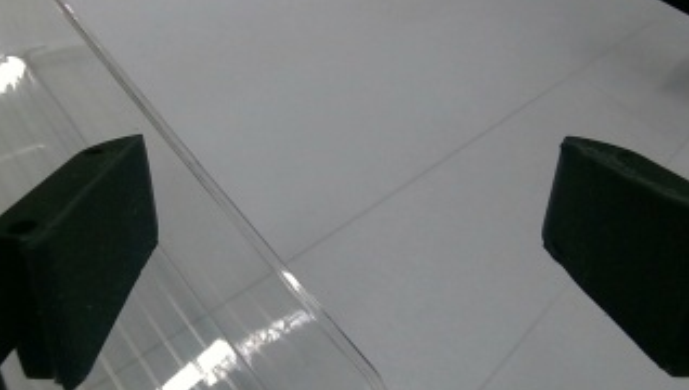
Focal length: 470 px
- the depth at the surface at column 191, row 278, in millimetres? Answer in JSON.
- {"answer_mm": 189}
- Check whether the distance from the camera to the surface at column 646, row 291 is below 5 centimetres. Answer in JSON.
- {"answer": false}
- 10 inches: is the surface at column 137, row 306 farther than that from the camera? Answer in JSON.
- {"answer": false}
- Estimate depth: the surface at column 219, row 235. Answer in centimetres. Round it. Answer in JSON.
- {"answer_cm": 20}
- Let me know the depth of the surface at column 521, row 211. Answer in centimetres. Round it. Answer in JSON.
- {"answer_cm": 27}
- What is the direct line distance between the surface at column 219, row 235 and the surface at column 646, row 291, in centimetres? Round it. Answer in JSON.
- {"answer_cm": 16}
